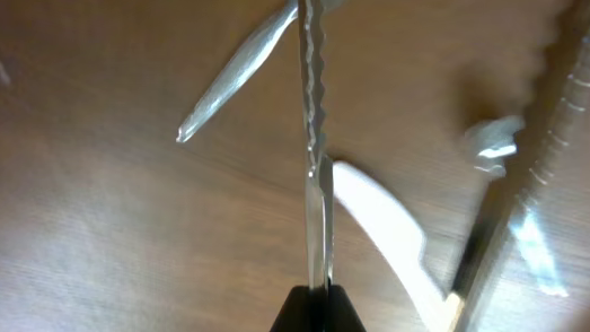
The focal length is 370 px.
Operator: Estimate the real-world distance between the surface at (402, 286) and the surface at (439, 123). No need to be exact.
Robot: about 11 cm
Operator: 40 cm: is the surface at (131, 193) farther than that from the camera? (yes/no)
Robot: no
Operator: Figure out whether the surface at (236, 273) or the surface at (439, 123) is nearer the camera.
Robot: the surface at (439, 123)
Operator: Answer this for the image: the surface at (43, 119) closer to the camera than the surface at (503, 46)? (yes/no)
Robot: no
